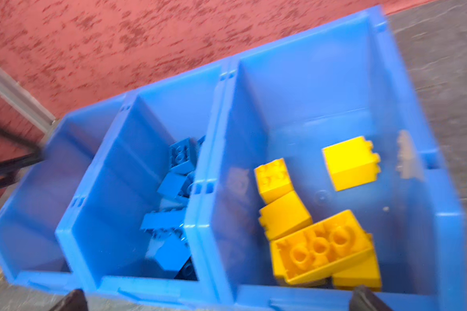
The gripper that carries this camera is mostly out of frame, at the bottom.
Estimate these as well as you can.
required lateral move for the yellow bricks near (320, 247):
Right
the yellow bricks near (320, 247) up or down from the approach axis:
Down
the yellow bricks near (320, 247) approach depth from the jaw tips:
9.2 centimeters
